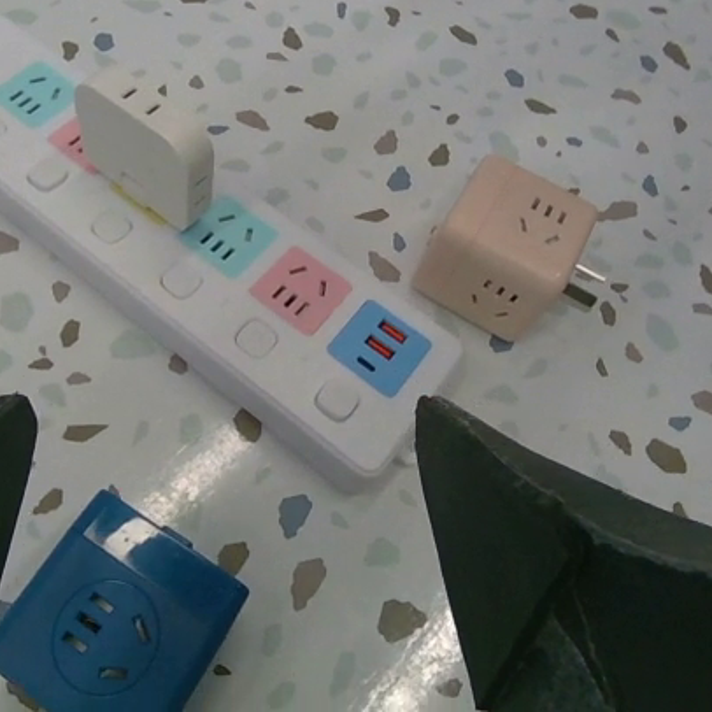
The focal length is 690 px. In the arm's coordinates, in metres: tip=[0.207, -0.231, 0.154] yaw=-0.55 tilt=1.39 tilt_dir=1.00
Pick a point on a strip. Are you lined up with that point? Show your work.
Strip: at (253, 339)
Going straight down, the gripper lands at: (209, 546)
Offset right in the picture ≈ 0.015 m
Offset up in the picture ≈ 0.077 m
Picture right, in the arm's axes = (cos(yaw), sin(yaw)) = (cos(-0.55), sin(-0.55)) = (0.853, -0.523)
Picture up, in the arm's axes = (-sin(yaw), cos(yaw)) = (0.523, 0.853)
Move = offset right · picture right + offset up · picture up = 0.015 · (0.853, -0.523) + 0.077 · (0.523, 0.853) = (0.053, 0.058) m
Target = tip + move = (0.207, -0.231) + (0.053, 0.058) = (0.260, -0.173) m
Length of the move = √(0.053² + 0.058²) = 0.079 m
Lined up (within 0.02 m)? 0.079 ≥ 0.02, so no
